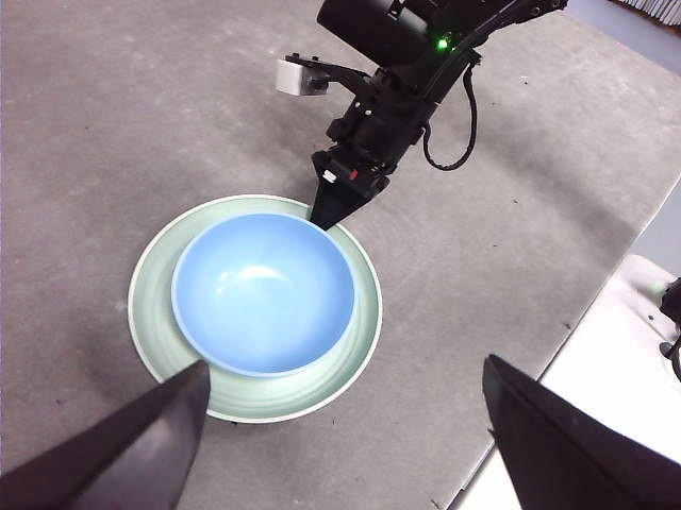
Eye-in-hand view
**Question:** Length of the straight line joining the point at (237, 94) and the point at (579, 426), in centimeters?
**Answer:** 57.6 cm

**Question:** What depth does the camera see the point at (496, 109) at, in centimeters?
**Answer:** 66.8 cm

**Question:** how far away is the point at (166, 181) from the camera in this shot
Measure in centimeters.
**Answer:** 48.6 cm

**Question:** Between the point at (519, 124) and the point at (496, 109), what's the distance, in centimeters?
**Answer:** 3.8 cm

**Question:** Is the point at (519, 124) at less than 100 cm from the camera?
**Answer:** yes

